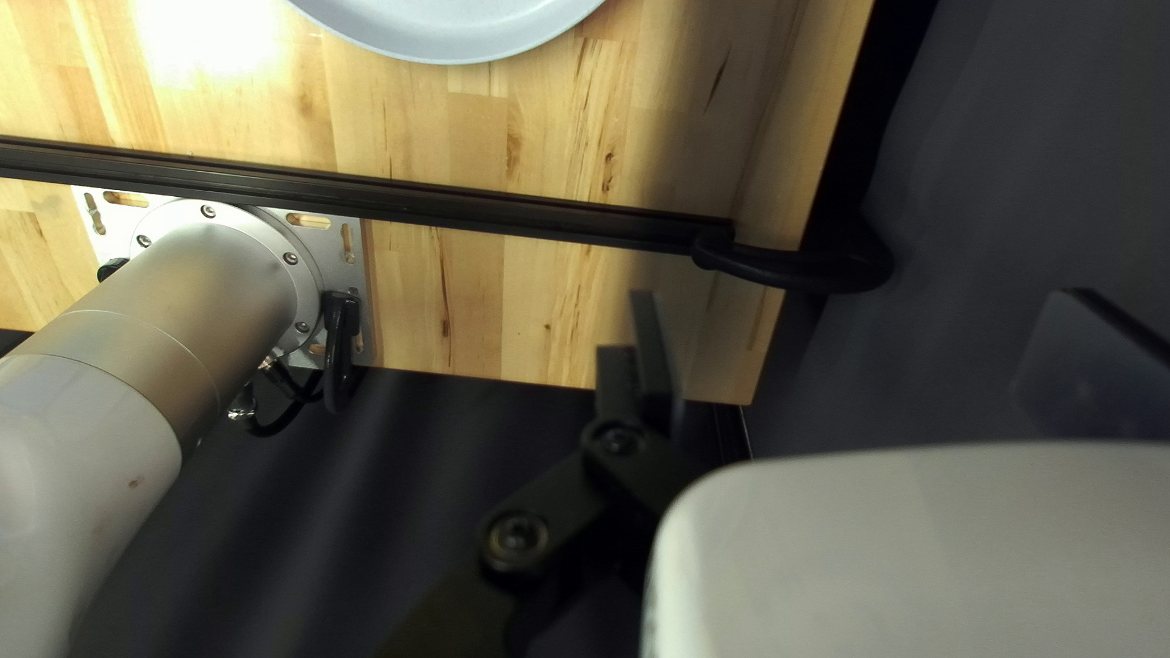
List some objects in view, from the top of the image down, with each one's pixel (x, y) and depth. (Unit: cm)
black clamp: [862, 262], 39.0 cm
black metal rail: [863, 264], 38.8 cm
black clamp: [341, 311], 44.9 cm

